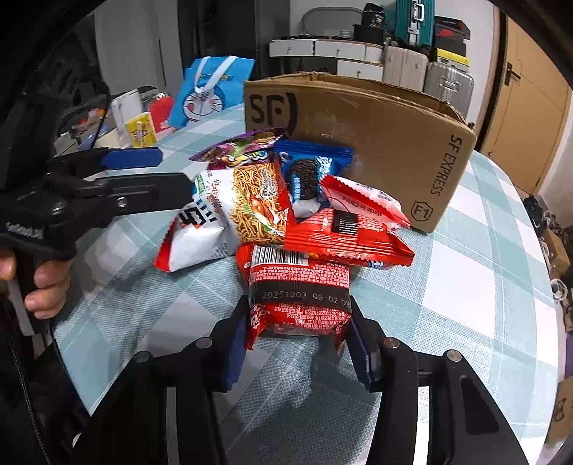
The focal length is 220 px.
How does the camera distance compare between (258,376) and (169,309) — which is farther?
(169,309)

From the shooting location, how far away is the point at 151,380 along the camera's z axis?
55mm

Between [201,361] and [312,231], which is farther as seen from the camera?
[312,231]

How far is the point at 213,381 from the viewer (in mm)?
64

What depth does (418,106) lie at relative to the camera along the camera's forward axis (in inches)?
4.84

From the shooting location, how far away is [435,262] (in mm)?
179

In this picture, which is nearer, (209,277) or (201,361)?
(201,361)

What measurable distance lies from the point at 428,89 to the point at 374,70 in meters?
0.502

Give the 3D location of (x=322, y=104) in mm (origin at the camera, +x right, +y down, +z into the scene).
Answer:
(21, -123, 160)

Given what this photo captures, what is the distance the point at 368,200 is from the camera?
5.57 inches

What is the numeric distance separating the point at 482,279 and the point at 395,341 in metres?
0.171

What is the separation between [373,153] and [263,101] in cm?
12.0

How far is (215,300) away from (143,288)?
74 mm

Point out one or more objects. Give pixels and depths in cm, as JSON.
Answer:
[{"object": "flat red packet", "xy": [343, 235], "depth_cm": 12.0}, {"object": "checked tablecloth", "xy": [465, 271], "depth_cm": 17.0}, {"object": "yellow carton", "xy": [141, 129], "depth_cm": 45.8}, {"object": "noodle snack bag", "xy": [247, 200], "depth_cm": 15.4}, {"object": "open SF cardboard box", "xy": [376, 136], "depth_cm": 15.8}, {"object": "barcode", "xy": [279, 256], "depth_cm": 12.1}]

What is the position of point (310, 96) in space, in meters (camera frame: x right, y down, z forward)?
(0.012, -0.132, 0.159)

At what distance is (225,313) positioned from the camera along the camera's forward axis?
0.148 m

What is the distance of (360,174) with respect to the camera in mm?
193

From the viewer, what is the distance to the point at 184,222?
15.0 cm
